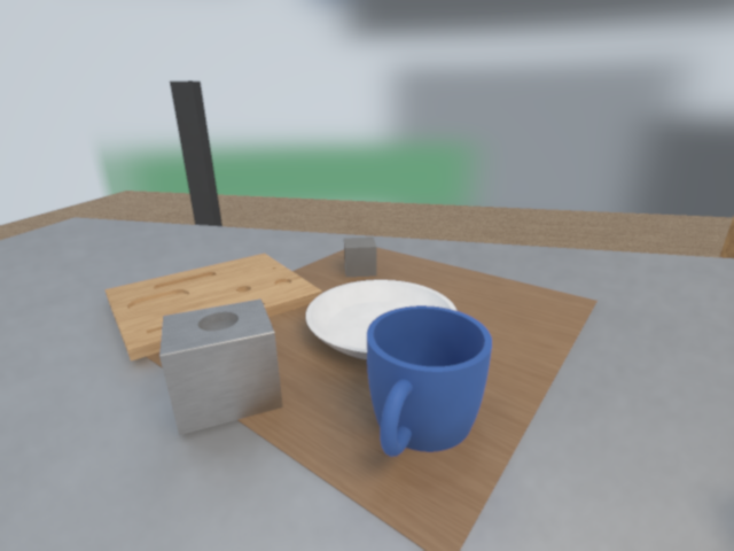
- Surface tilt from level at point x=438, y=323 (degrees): 89 degrees
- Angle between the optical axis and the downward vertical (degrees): 67 degrees
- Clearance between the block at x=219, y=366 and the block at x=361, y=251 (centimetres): 21 cm
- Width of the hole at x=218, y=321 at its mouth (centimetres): 3 cm
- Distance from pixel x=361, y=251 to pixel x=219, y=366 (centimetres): 28 cm
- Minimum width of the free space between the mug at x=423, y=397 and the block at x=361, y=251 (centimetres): 22 cm
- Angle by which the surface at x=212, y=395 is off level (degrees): 90 degrees
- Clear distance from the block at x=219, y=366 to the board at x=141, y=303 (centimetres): 7 cm
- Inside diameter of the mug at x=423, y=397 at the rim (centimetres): 8 cm
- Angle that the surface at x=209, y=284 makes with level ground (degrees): 3 degrees
